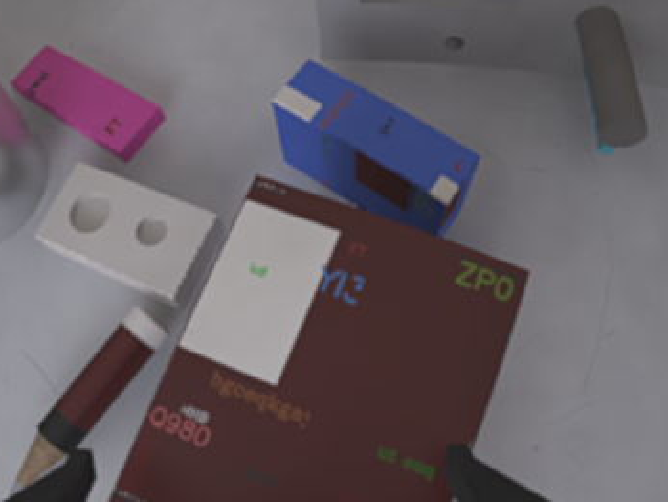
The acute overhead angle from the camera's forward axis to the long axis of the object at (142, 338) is 41°.
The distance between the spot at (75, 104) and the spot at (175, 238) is 97mm.
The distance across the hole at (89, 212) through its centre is 20mm.
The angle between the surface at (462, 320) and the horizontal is 0°.
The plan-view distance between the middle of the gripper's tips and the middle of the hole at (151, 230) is 113mm.
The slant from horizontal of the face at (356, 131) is 0°.
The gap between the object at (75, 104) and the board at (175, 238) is 12mm.
